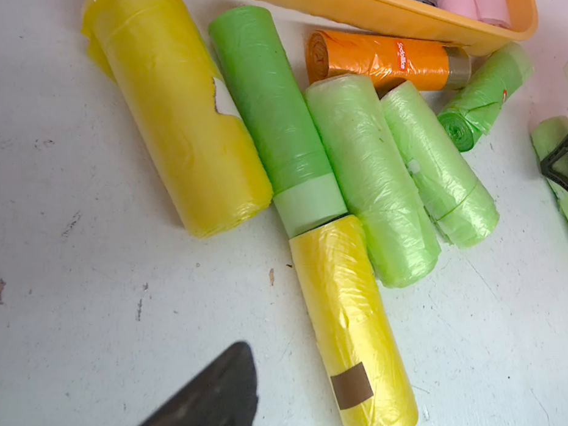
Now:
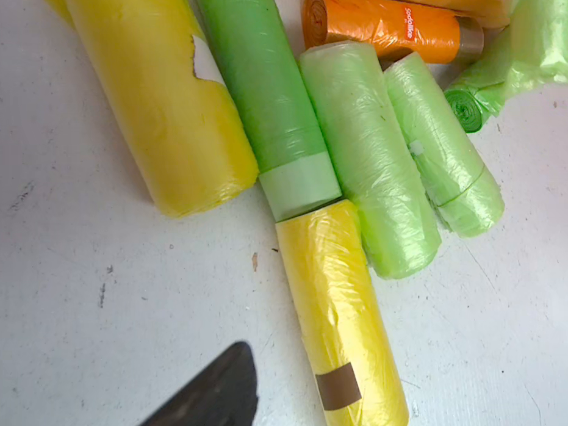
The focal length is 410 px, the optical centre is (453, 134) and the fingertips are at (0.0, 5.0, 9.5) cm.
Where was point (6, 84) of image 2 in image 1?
[57, 129]
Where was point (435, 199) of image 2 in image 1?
[433, 213]
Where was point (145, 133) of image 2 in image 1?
[175, 163]
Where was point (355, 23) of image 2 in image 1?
[353, 59]
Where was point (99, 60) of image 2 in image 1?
[135, 103]
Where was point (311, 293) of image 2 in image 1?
[323, 300]
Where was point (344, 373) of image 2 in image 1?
[356, 372]
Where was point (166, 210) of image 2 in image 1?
[193, 230]
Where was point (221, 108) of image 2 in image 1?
[239, 139]
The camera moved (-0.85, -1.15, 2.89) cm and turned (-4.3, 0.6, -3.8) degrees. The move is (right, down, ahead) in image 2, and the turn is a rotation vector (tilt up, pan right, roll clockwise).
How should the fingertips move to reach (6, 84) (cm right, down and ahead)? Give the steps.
Match in image 1: (57, 129)
Lens distortion: small
Without the rotation = (57, 129) rotated by (4.3, -0.6, 3.8) degrees = (48, 71)
Shift in x = 48 - 6 = 42 px
Pixels from centre = 48 - 453 = -405 px
Depth = (focal length × move right - pixels from centre × move ahead) / shift = (410 × (-0.85) - (-405) × 2.89) / 42 = (-348.5 - (-1170.45)) / 42 = 821.95 / 42 = 19.6 cm
Right of the camera ≈ -21.5 cm
Down from the camera ≈ -2.2 cm
Offset = (right, down, depth) - fingertips = (-21.5, -2.2, 19.6) - (0.0, 5.0, 9.5) = (-21.5, -7.2, 10.1) cm
Would closing now pinch that exact spot? no
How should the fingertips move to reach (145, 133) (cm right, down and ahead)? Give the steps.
Match in image 1: (175, 163)
Lens distortion: small
Without the rotation = (175, 163) rotated by (4.3, -0.6, 3.8) degrees = (169, 114)
Shift in x = 169 - 145 = 24 px
Pixels from centre = 169 - 453 = -284 px
Depth = (focal length × move right - pixels from centre × move ahead) / shift = (410 × (-0.85) - (-284) × 2.89) / 24 = (-348.5 - (-820.76)) / 24 = 472.26 / 24 = 19.7 cm
Right of the camera = (x - centre x) × depth / focal length = (145 - 453) × 19.7 / 410 = -14.8 cm
Down from the camera = (y - centre y) × depth / focal length = (133 - 134) × 19.7 / 410 = 0.0 cm
Offset = (right, down, depth) - fingertips = (-14.8, 0.0, 19.7) - (0.0, 5.0, 9.5) = (-14.8, -5.0, 10.2) cm
Would closing now pinch that exact spot? no
